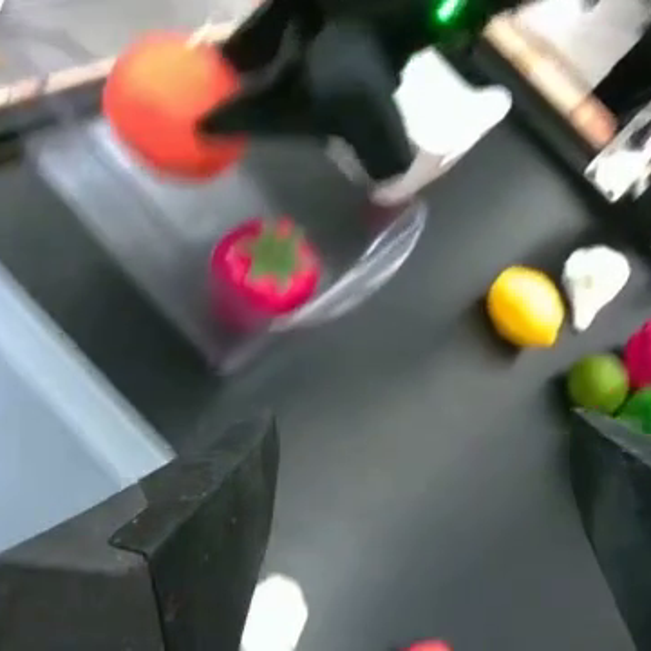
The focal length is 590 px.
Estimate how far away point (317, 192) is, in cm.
48.3
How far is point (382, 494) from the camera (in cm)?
38.8
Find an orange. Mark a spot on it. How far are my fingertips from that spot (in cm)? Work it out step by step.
Where the fingertips would meet: pixel (426, 433), depth ≈ 11.0 cm
Orange: pixel (172, 78), depth ≈ 29.4 cm
Ahead = object depth − fingertip depth = 29.4 − 11.0 = 18.4 cm
Right of the fingertips ≈ -11.1 cm
Down from the fingertips ≈ -14.6 cm
Distance = √(ahead² + right² + down²) = √(18.4² + (-11.1)² + (-14.6)²) = 26.0 cm
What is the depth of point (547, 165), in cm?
66.3
